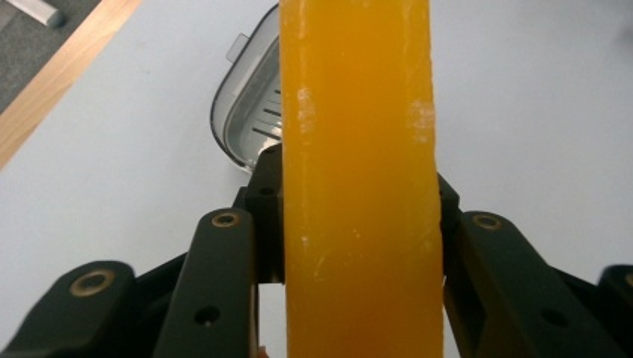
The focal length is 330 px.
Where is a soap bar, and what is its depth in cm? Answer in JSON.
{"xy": [362, 191], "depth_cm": 7.2}
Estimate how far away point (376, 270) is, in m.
0.07
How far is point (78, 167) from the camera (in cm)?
26.6
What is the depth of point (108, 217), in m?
0.25
